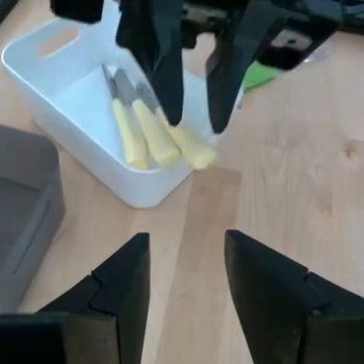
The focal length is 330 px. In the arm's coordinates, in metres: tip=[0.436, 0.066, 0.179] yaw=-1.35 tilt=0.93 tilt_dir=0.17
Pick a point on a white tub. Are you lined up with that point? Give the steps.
White tub: at (93, 151)
Where the gripper would land, going straight down: (152, 332)
Offset right in the picture ≈ -0.055 m
Offset up in the picture ≈ 0.130 m
Picture right, in the arm's axes = (cos(yaw), sin(yaw)) = (cos(-1.35), sin(-1.35)) = (0.219, -0.976)
Picture up, in the arm's axes = (-sin(yaw), cos(yaw)) = (0.976, 0.219)
Move = offset right × picture right + offset up × picture up = -0.055 × (0.219, -0.976) + 0.130 × (0.976, 0.219) = (0.115, 0.082) m
Goal = tip + move = (0.436, 0.066) + (0.115, 0.082) = (0.551, 0.148) m
Distance to move = √(0.115² + 0.082²) = 0.141 m
Lined up (within 0.02 m)? 0.141 ≥ 0.02, so no
